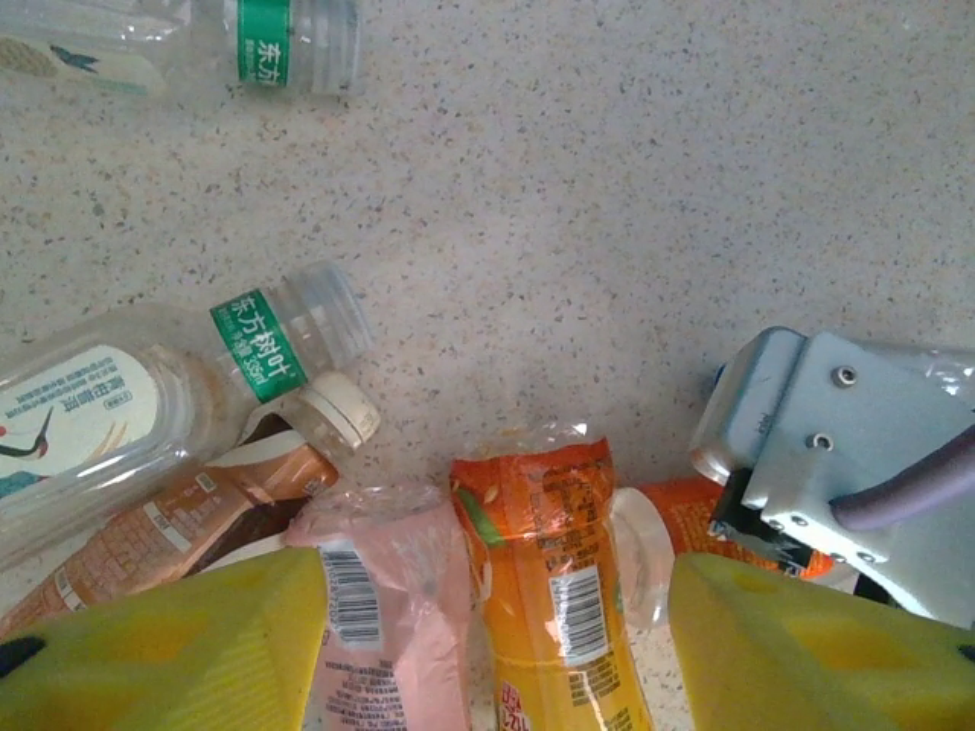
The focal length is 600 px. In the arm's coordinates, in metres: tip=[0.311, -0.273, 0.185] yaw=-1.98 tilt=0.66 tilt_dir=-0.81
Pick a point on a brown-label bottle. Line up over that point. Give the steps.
Brown-label bottle: pixel (168, 518)
Going straight down, the gripper lands at: (401, 508)
Gap right in the image ≈ -0.075 m
Gap up in the image ≈ -0.004 m
Image right, in the arm's axes = (cos(yaw), sin(yaw)) = (cos(-1.98), sin(-1.98)) = (-0.398, -0.917)
Image up, in the arm's axes = (-sin(yaw), cos(yaw)) = (0.917, -0.398)
Move = gap right * image right + gap up * image up = -0.075 * (-0.398, -0.917) + (-0.004) * (0.917, -0.398) = (0.026, 0.070) m
Target = tip + move = (0.311, -0.273) + (0.026, 0.070) = (0.337, -0.203) m
Length of the move = sqrt(0.026^2 + 0.070^2) = 0.075 m
Lined up before the move (within 0.02 m)? 0.075 >= 0.02, so no
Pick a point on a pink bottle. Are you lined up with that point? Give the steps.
Pink bottle: pixel (389, 625)
Going straight down, the gripper lands at: (401, 508)
Gap right in the image ≈ -0.004 m
Gap up in the image ≈ -0.036 m
Image right, in the arm's axes = (cos(yaw), sin(yaw)) = (cos(-1.98), sin(-1.98)) = (-0.398, -0.917)
Image up, in the arm's axes = (-sin(yaw), cos(yaw)) = (0.917, -0.398)
Move = gap right * image right + gap up * image up = -0.004 * (-0.398, -0.917) + (-0.036) * (0.917, -0.398) = (-0.031, 0.018) m
Target = tip + move = (0.311, -0.273) + (-0.031, 0.018) = (0.280, -0.255) m
Length of the move = sqrt((-0.031)^2 + 0.018^2) = 0.036 m
Lined up (within 0.02 m)? 0.036 >= 0.02, so no
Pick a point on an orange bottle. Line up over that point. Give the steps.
Orange bottle: pixel (556, 594)
Going straight down, the gripper lands at: (401, 508)
Gap right in the image ≈ 0.055 m
Gap up in the image ≈ -0.031 m
Image right, in the arm's axes = (cos(yaw), sin(yaw)) = (cos(-1.98), sin(-1.98)) = (-0.398, -0.917)
Image up, in the arm's axes = (-sin(yaw), cos(yaw)) = (0.917, -0.398)
Move = gap right * image right + gap up * image up = 0.055 * (-0.398, -0.917) + (-0.031) * (0.917, -0.398) = (-0.050, -0.038) m
Target = tip + move = (0.311, -0.273) + (-0.050, -0.038) = (0.261, -0.311) m
Length of the move = sqrt((-0.050)^2 + (-0.038)^2) = 0.063 m
Lined up before the move (within 0.02 m)? 0.063 >= 0.02, so no
